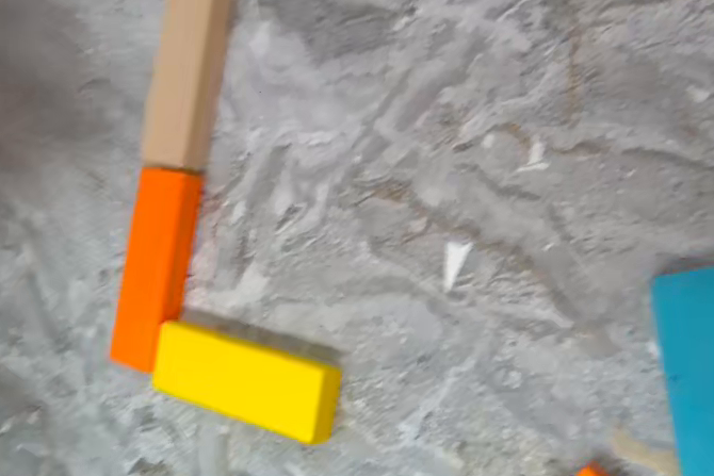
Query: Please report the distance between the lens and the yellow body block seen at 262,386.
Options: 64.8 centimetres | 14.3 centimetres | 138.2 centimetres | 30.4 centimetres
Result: 30.4 centimetres
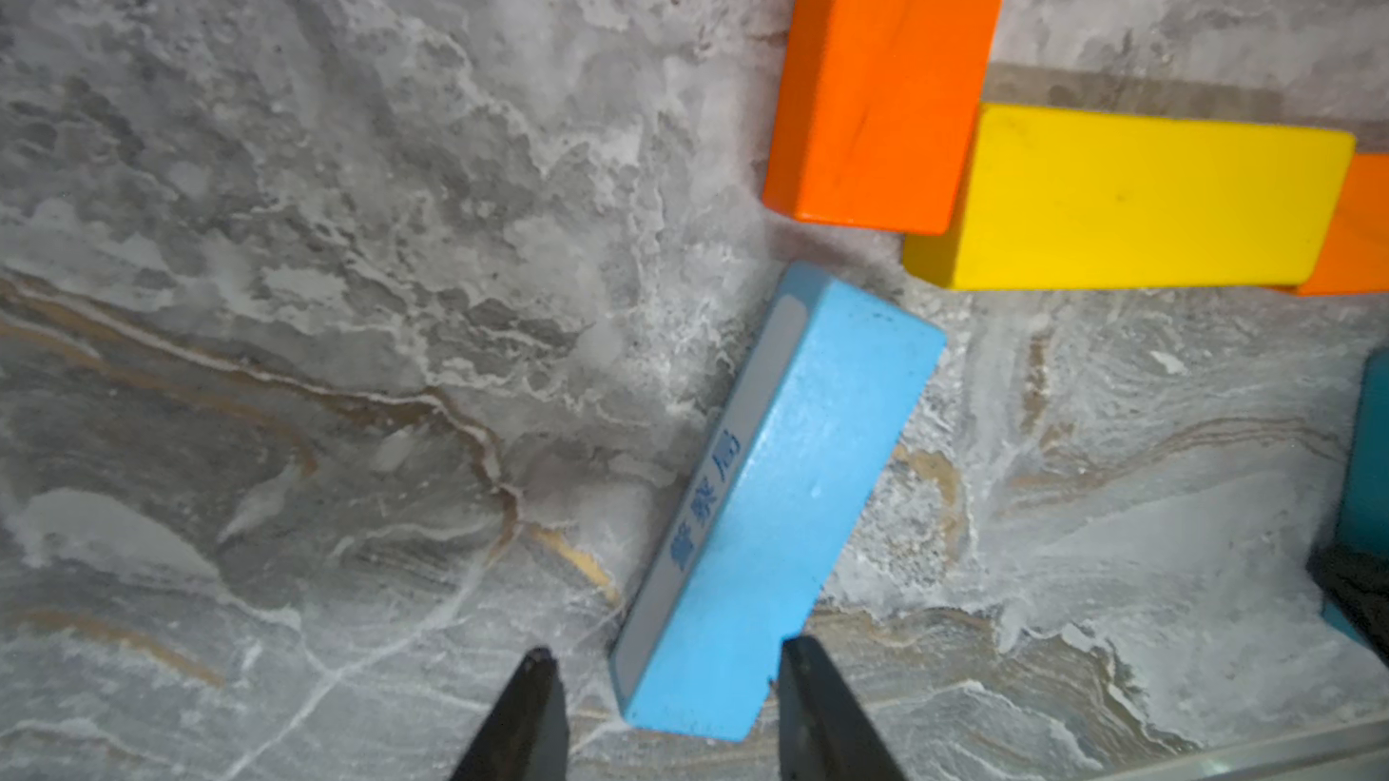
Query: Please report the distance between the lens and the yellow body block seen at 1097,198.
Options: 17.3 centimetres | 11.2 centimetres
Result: 11.2 centimetres
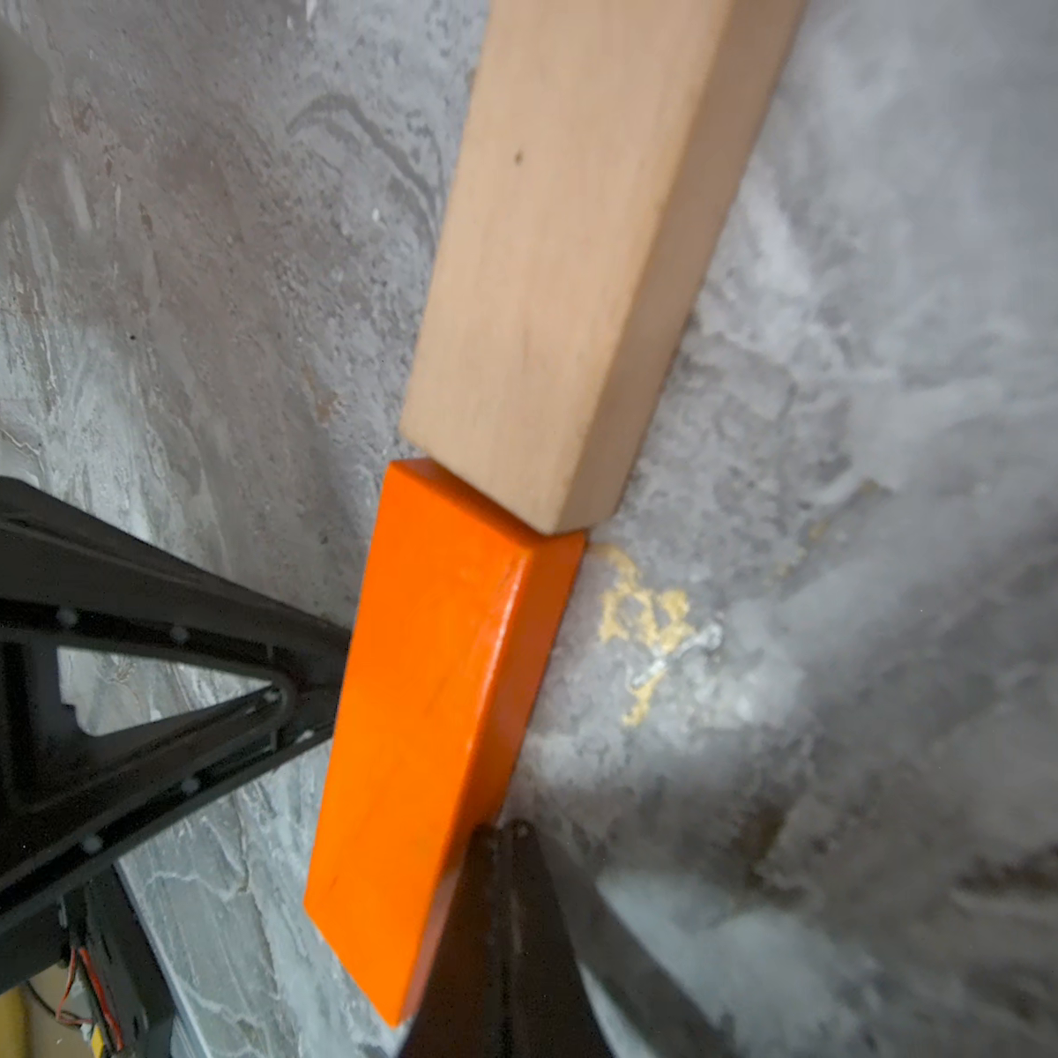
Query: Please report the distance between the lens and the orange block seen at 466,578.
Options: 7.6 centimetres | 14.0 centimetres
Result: 7.6 centimetres
